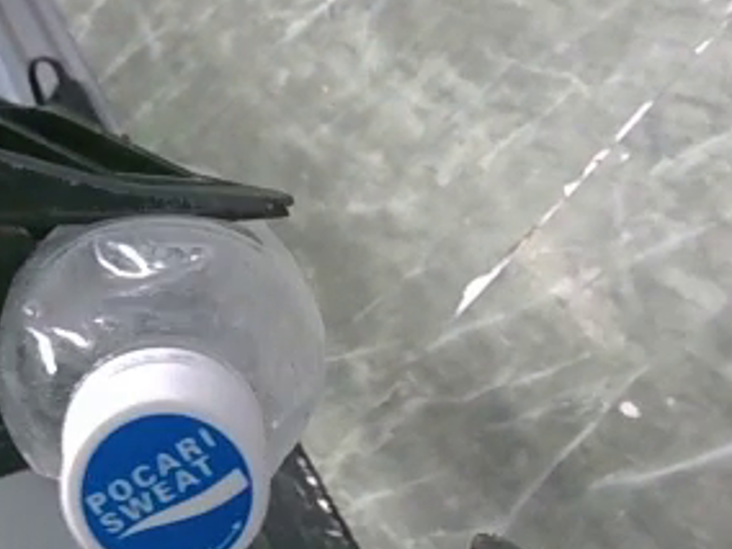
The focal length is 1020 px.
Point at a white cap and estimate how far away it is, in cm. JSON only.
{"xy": [166, 483], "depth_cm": 14.0}
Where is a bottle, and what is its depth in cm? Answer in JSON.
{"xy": [143, 367], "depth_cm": 14.7}
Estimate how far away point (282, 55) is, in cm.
53.1
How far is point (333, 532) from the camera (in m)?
0.467
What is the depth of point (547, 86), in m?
0.411
